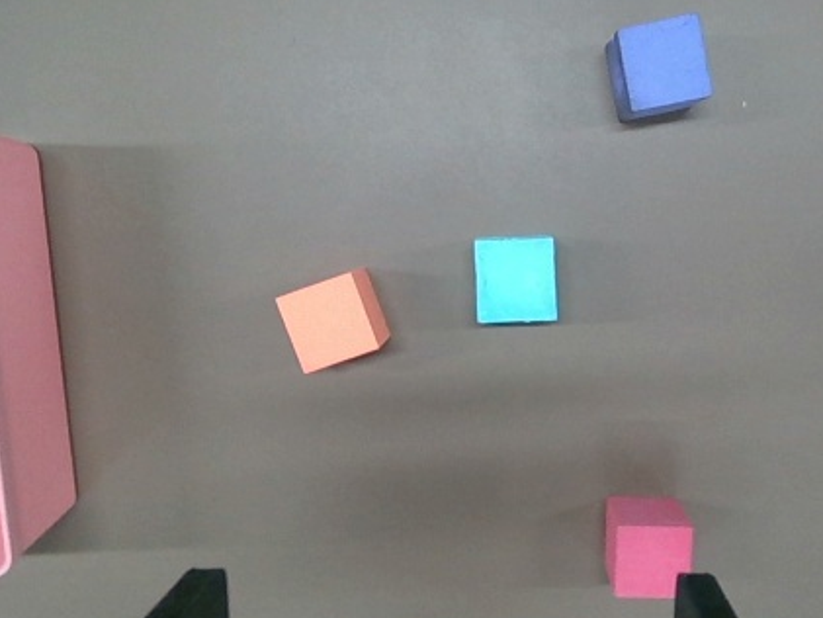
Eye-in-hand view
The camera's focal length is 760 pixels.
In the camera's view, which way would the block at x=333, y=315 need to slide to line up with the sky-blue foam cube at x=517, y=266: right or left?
right

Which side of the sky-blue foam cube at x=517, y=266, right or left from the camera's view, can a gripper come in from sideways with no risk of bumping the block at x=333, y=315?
right

